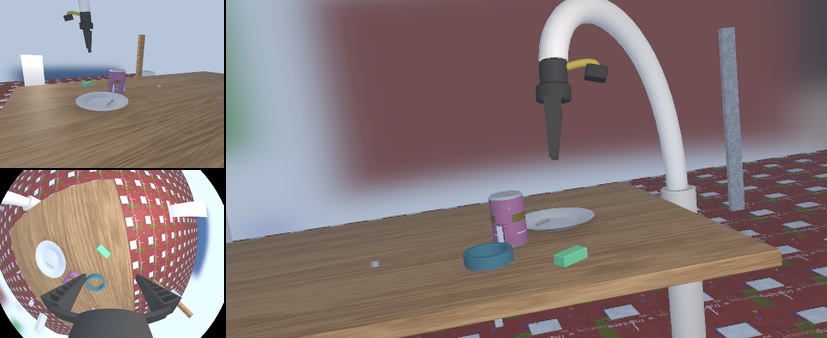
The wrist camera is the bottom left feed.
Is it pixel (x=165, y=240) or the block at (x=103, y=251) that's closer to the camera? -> The block at (x=103, y=251).
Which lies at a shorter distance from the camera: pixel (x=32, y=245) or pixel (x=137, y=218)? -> Pixel (x=32, y=245).
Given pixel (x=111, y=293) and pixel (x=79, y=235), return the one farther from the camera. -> Pixel (x=111, y=293).
